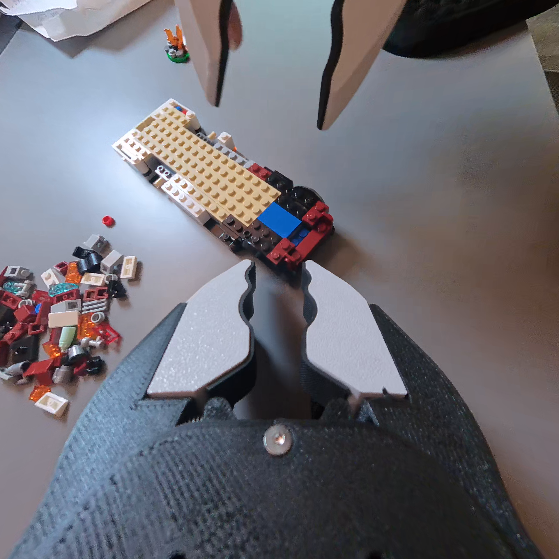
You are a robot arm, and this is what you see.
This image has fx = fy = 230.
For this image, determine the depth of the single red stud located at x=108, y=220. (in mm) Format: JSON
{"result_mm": 184}
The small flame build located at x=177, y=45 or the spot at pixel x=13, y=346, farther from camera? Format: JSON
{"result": "small flame build located at x=177, y=45"}
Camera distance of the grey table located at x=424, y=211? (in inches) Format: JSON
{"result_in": 6.3}
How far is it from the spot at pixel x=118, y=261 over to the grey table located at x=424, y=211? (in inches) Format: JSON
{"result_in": 8.5}
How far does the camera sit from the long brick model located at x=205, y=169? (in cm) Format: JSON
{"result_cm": 16.9}
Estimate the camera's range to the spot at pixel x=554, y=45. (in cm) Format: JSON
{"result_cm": 118.5}
